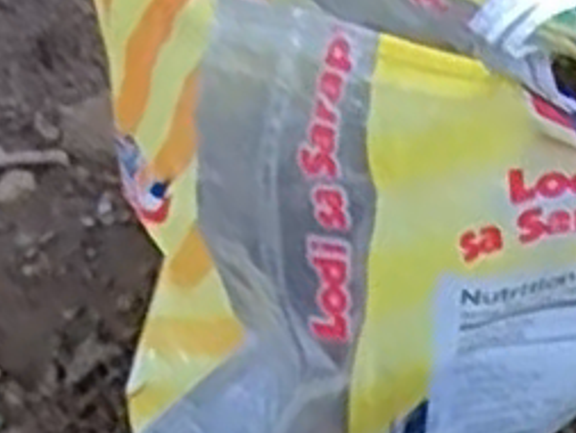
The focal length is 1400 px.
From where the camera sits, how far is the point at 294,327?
64.0cm

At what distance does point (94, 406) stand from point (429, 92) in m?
0.347

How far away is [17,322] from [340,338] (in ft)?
0.980

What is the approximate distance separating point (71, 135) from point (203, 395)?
0.984ft

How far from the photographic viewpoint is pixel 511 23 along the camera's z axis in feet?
1.341

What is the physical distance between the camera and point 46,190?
2.995ft

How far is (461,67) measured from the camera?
530 millimetres

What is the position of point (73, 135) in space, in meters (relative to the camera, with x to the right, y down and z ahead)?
(-0.142, -0.054, 0.933)

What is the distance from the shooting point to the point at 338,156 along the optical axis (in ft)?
1.865

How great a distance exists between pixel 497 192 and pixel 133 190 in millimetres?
228

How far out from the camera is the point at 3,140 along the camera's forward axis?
37.33 inches

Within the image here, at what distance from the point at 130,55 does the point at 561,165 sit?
0.248 meters

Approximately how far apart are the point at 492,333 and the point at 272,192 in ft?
0.363

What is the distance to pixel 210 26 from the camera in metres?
0.611

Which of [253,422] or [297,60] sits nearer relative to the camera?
[297,60]

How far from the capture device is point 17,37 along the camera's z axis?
102.4 centimetres

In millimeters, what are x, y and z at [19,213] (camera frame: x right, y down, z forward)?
(-172, -2, 908)

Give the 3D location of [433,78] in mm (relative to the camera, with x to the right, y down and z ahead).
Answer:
(56, -53, 534)

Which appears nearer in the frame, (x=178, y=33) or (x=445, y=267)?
(x=445, y=267)

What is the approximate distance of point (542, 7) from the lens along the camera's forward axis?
16.12 inches

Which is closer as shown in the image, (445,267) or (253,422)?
(445,267)
